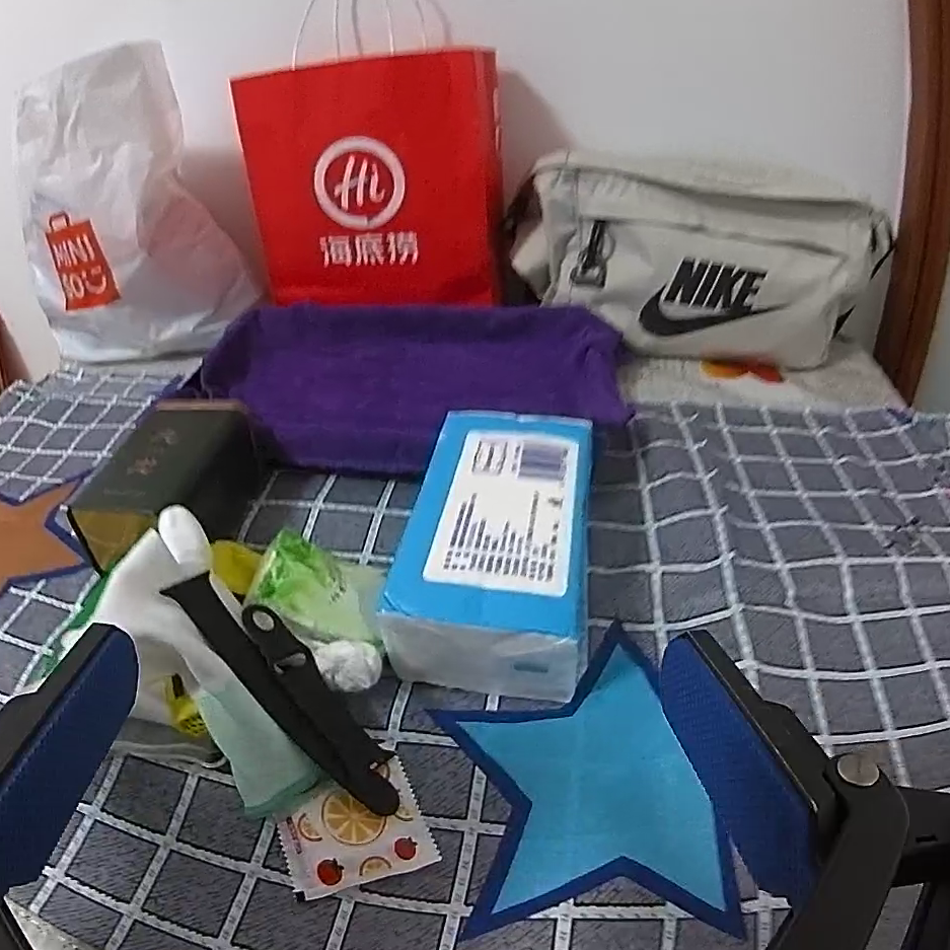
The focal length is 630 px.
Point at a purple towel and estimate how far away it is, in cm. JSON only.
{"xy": [344, 387], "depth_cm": 52.7}
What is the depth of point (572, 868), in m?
0.203
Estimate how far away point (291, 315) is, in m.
0.594
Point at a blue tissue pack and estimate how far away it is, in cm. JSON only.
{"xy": [485, 606], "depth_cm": 25.8}
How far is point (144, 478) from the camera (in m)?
0.347
